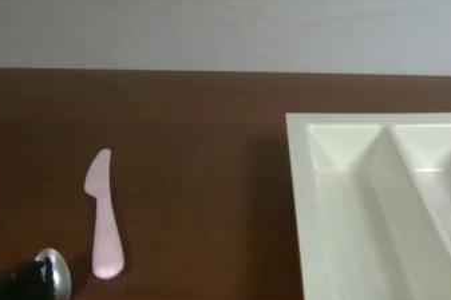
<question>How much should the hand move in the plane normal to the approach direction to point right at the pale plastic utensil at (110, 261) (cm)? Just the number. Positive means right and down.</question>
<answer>[-10.5, 14.7]</answer>
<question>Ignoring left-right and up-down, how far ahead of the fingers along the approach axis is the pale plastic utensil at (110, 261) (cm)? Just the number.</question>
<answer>16.4</answer>
